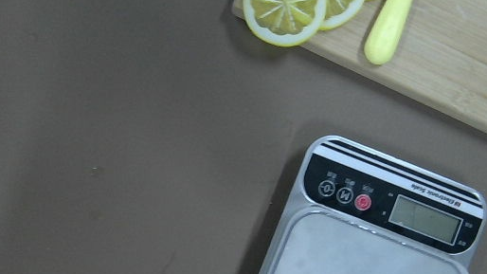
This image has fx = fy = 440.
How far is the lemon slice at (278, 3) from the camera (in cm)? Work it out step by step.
Real span ≈ 5.8 cm
Edge pixels: (243, 3), (325, 3)
Span in pixels = 325 - 243 = 82 px
Depth = focal length · real span / span in pixels = 440 · 5.8 / 82 = 31.1 cm
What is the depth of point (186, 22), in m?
0.33
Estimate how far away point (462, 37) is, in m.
0.33
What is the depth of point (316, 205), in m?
0.32
